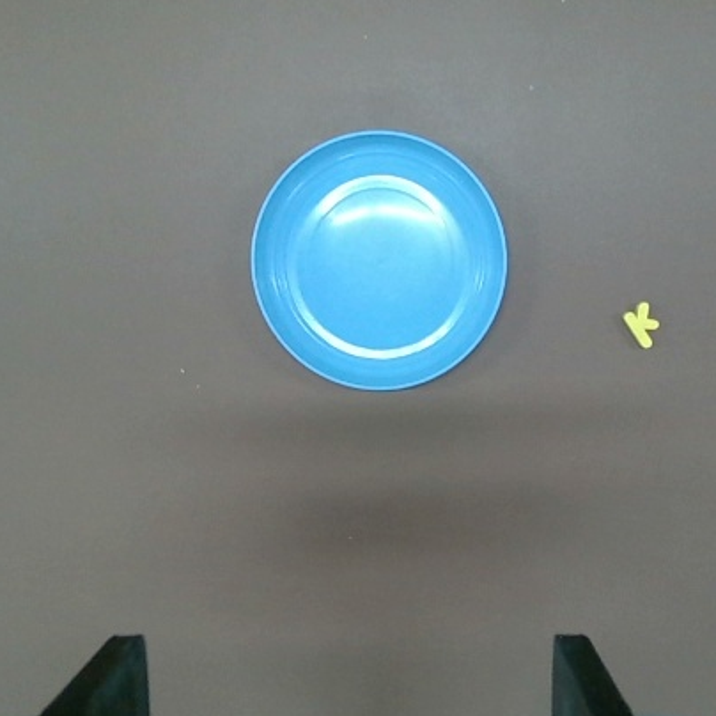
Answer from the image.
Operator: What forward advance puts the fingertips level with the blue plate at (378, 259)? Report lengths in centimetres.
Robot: 39.5
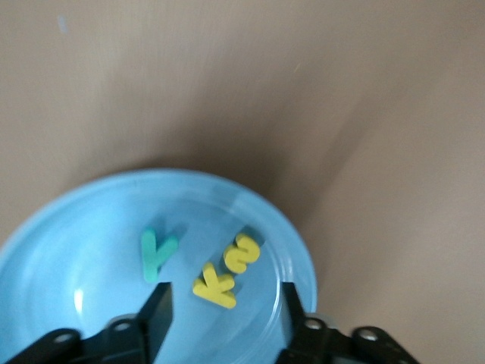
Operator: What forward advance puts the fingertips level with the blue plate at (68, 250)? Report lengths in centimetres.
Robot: 1.2
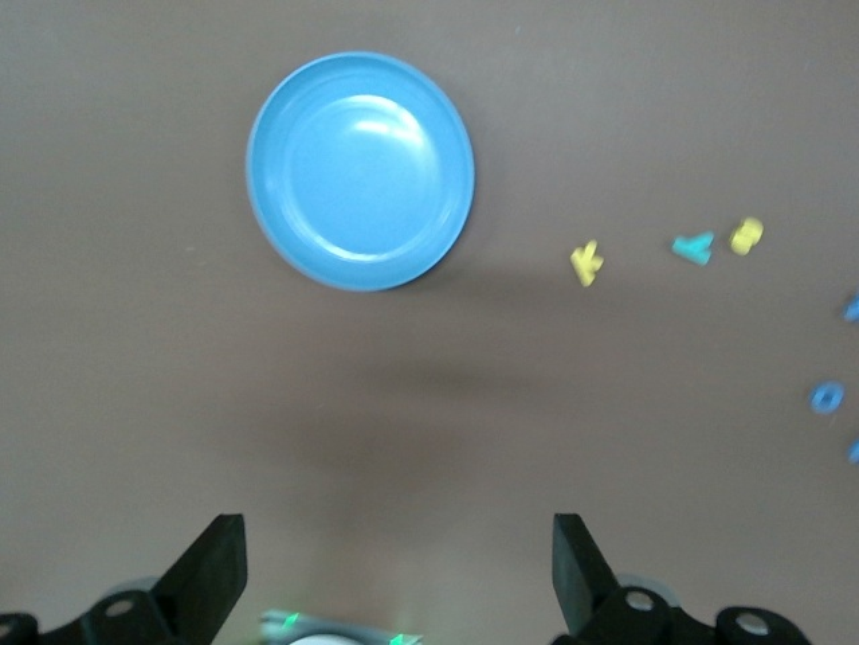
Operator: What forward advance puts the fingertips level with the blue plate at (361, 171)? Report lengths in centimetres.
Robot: 31.5
